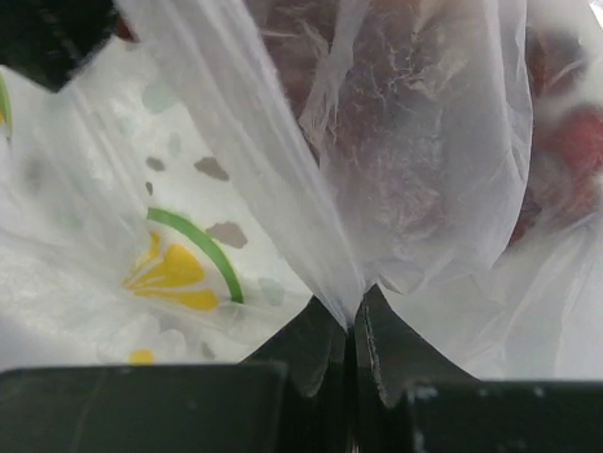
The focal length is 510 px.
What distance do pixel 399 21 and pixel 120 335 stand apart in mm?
211

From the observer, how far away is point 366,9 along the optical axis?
0.192 meters

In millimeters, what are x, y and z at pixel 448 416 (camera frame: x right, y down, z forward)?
(9, 12, 32)

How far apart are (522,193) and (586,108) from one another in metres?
0.037

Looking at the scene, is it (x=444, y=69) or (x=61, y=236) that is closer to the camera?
(x=444, y=69)

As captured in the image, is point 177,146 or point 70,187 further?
point 70,187

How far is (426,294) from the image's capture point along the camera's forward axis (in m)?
0.212

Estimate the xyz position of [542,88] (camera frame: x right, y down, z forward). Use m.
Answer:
(0.087, -0.050, 0.175)

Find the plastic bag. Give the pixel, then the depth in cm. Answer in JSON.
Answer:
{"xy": [422, 96], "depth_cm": 19.1}

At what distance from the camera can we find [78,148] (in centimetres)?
26.0

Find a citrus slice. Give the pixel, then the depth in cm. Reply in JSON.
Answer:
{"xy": [170, 271], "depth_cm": 25.7}

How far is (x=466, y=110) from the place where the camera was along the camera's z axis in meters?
0.184

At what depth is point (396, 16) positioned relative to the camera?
0.189 m

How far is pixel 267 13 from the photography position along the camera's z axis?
20.4cm

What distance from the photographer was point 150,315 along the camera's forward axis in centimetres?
27.1

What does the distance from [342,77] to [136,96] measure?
99mm

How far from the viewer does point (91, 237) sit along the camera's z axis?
0.271 meters

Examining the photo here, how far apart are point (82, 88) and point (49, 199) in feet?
0.206

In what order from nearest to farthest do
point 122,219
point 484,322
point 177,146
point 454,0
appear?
1. point 454,0
2. point 484,322
3. point 177,146
4. point 122,219
